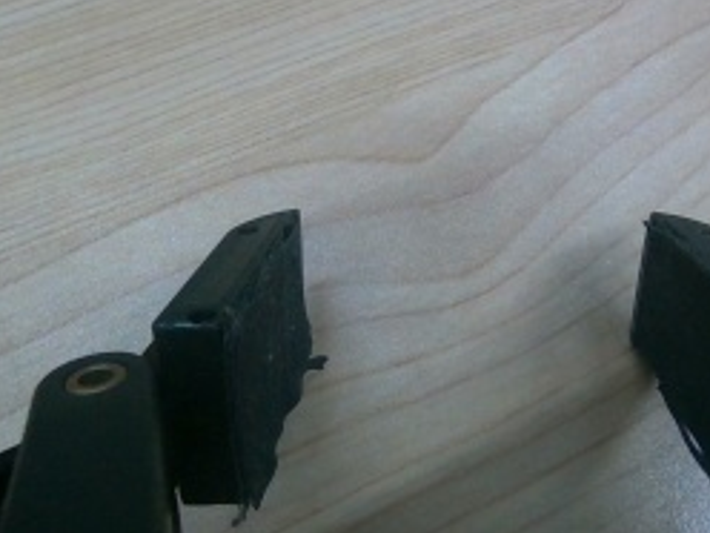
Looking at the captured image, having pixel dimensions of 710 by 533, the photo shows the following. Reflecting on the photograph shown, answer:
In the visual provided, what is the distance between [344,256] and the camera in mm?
124

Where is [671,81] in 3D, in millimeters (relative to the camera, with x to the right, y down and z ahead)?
(72, -42, 134)

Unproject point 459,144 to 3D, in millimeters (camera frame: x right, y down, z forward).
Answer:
(23, -26, 131)

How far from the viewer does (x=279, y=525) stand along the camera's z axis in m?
0.108

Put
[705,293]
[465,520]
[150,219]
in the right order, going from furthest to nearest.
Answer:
[150,219] > [465,520] > [705,293]

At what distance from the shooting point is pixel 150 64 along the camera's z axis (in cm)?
14.3

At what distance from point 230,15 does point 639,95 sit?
96mm

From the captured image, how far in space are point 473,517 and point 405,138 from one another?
7.5 cm

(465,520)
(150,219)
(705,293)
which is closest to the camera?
(705,293)

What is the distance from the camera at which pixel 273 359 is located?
0.273 ft

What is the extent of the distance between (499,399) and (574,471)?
0.018 m

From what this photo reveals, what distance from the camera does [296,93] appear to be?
13.8 centimetres

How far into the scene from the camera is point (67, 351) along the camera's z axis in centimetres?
12.1

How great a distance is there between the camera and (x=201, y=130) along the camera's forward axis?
13.6 centimetres

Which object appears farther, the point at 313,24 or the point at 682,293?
the point at 313,24

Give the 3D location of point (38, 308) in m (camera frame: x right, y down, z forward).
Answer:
(-0.060, 0.008, 0.125)

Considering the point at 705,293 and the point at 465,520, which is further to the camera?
the point at 465,520

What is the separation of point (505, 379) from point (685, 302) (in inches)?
1.57

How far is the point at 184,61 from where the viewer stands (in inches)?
5.63

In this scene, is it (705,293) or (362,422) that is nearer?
(705,293)

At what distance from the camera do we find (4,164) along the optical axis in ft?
0.448
